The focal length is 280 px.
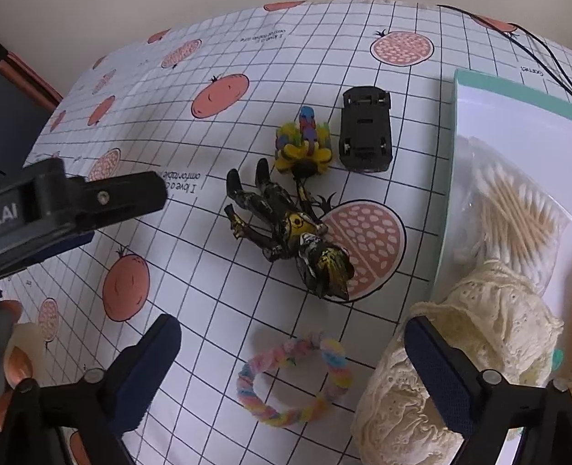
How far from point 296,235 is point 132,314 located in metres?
0.16

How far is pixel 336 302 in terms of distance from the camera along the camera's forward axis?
163mm

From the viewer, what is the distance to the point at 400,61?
0.699 feet

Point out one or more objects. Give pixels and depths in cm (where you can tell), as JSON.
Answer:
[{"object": "colourful block toy", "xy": [306, 141], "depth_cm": 16.6}, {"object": "tray", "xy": [526, 92]}, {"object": "tablecloth", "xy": [175, 119], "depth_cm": 28.1}]

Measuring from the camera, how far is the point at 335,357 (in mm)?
124

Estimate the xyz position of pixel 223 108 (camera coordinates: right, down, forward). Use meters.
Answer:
(-0.063, -0.124, 0.258)

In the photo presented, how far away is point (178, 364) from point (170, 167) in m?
0.18

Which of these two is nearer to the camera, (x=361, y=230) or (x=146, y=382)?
(x=146, y=382)

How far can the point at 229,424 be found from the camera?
155 millimetres

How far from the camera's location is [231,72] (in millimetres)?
280

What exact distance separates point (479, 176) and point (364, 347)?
0.12m

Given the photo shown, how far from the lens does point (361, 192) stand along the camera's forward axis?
7.18 inches

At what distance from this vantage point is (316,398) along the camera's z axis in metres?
0.14

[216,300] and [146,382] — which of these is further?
[216,300]

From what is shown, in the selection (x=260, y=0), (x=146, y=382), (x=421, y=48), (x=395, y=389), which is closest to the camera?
(x=146, y=382)

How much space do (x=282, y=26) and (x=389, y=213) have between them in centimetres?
28.1

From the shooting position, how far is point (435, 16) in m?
0.22

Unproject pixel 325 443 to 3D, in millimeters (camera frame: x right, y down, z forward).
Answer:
(23, 127, 134)
